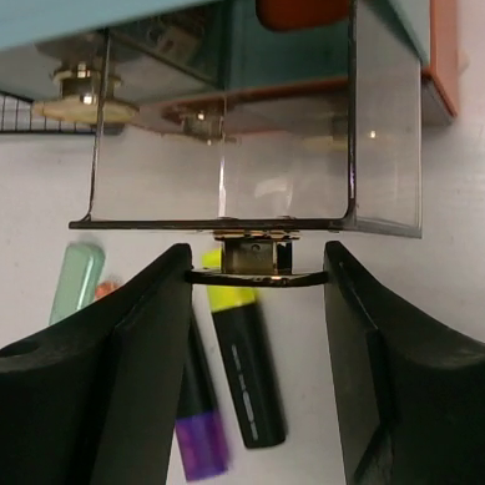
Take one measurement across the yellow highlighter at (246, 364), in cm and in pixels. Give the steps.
Actual span: about 2.5 cm
Edge pixels: (225, 369), (271, 359)
Apparent span = sqrt((271 - 225)^2 + (369 - 359)^2) = 47 px
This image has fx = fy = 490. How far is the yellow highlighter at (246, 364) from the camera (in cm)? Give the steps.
Depth = focal length * actual span / apparent span = 490 * 2.5 / 47 = 26.1 cm
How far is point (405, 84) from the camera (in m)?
0.147
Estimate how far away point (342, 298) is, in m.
0.106
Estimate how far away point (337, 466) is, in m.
0.239
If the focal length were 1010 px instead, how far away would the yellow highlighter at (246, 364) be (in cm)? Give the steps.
Depth = focal length * actual span / apparent span = 1010 * 2.5 / 47 = 53.7 cm
